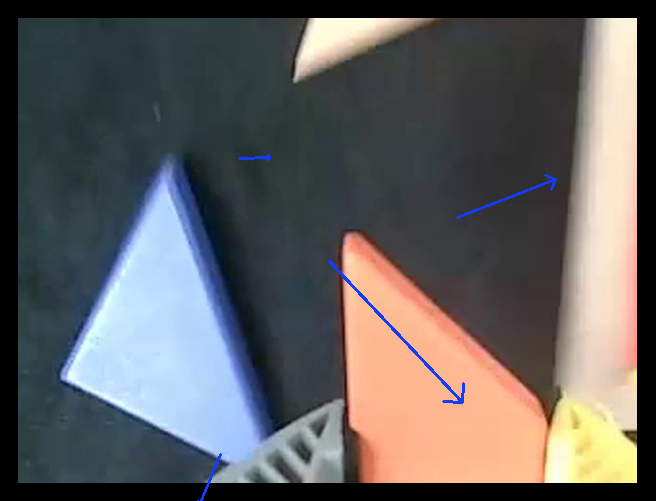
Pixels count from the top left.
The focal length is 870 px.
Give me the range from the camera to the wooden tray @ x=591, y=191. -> 0.156 metres.
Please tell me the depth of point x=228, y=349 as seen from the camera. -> 0.172 metres.
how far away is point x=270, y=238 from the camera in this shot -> 0.169 metres.
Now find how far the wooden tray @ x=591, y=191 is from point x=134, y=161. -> 0.084 metres.
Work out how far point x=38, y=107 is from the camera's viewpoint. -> 0.165 metres.
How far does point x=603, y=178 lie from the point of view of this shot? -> 0.155 metres.
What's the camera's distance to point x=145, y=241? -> 0.167 metres.
